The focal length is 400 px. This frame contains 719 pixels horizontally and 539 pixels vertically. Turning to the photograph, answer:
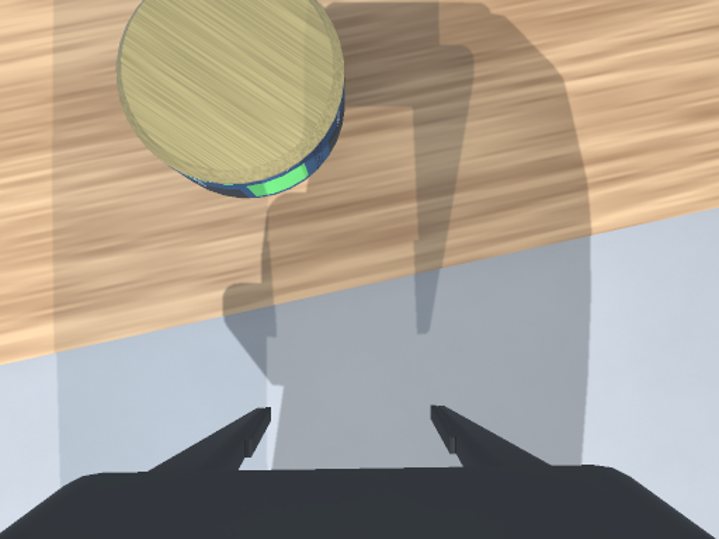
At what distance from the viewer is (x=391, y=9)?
186 millimetres

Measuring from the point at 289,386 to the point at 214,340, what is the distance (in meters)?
0.040

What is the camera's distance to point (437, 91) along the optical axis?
186 mm

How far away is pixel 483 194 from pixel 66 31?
0.661 feet

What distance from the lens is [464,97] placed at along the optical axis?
18.6cm

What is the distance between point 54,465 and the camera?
0.177m

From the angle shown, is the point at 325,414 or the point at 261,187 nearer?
the point at 261,187

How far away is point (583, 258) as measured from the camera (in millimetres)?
187

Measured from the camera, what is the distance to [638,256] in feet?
0.617

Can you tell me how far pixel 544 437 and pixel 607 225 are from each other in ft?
0.332

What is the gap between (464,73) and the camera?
0.186 m

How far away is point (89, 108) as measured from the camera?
0.592ft

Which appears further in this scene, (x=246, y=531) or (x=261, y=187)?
(x=261, y=187)

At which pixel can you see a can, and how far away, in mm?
[233,90], 148 mm

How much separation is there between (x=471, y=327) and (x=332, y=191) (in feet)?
0.290

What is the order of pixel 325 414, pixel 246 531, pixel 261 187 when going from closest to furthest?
pixel 246 531, pixel 261 187, pixel 325 414

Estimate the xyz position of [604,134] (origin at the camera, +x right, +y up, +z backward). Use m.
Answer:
(0.114, 0.063, -0.188)

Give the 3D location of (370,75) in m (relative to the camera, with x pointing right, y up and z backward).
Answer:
(0.005, 0.089, -0.185)
